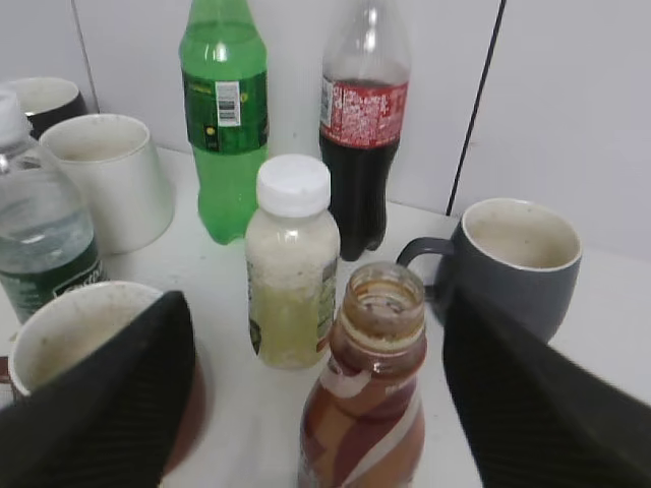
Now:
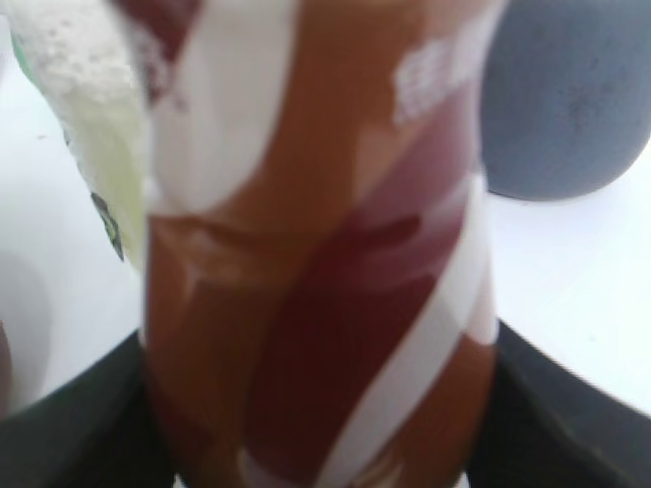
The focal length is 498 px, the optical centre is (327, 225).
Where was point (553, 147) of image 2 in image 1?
hidden
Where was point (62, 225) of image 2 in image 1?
[219, 322]
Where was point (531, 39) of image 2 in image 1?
[482, 278]
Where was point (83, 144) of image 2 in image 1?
[260, 305]
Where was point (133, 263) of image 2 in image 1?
[262, 357]
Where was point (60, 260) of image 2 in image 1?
[219, 345]
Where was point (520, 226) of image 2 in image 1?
hidden
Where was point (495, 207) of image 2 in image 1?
hidden
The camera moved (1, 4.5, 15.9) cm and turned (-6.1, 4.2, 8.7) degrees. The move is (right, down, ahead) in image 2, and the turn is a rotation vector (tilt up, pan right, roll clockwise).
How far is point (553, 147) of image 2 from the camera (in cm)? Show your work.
Same point in image 1: hidden, so can't triangulate
Depth by eye ≈ 18.1 cm
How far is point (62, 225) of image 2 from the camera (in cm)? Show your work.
Same point in image 1: (219, 322)
Lens distortion: small
Corrected for the turn = (219, 322) rotated by (6.1, -4.2, -8.7) degrees = (194, 287)
Shift in x = 194 − 62 = 132 px
Pixels from centre = 194 − 327 = -133 px
Depth = (focal length × move right − pixels from centre × move ahead) / shift = (498 × 1 − (-133) × 15.9) / 132 = (498 − (-2114.7)) / 132 = 2612.7 / 132 = 19.8 cm
